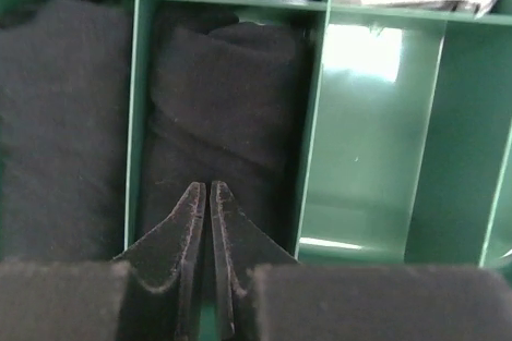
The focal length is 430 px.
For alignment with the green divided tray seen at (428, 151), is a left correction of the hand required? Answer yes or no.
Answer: no
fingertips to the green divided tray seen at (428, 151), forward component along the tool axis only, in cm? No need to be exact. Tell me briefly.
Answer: 4 cm or so.
